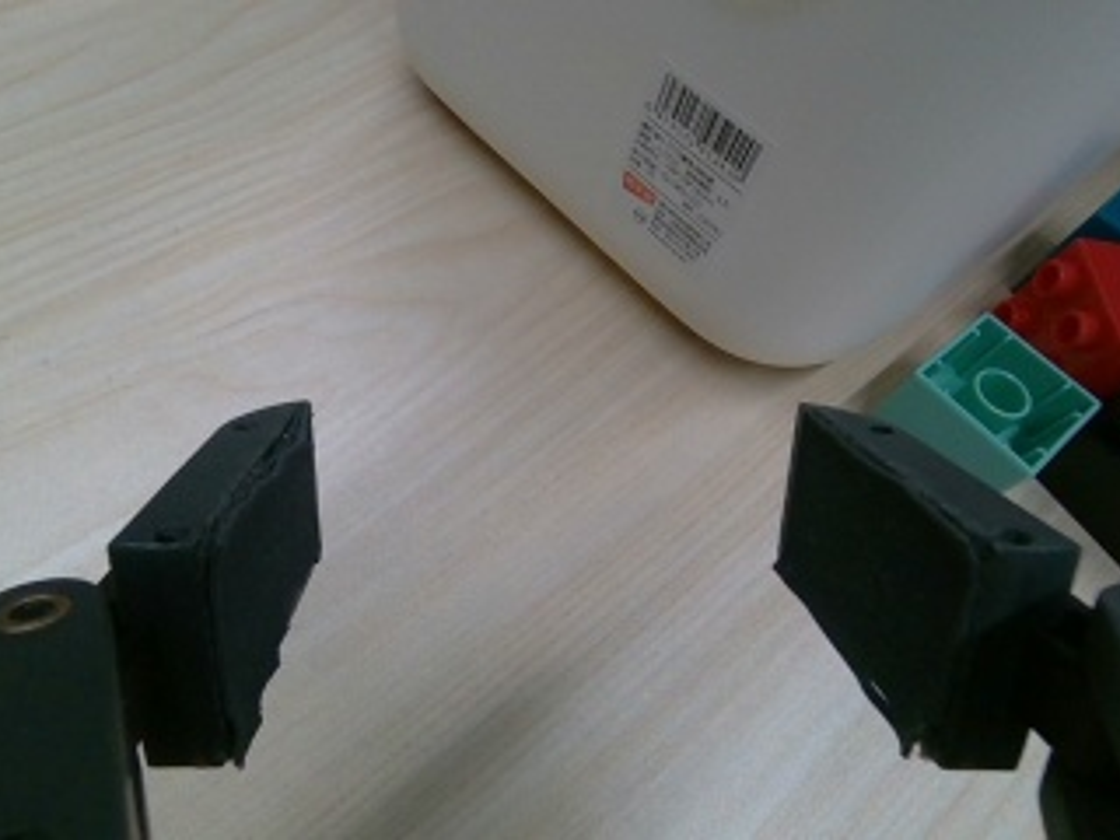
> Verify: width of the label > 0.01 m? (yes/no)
yes
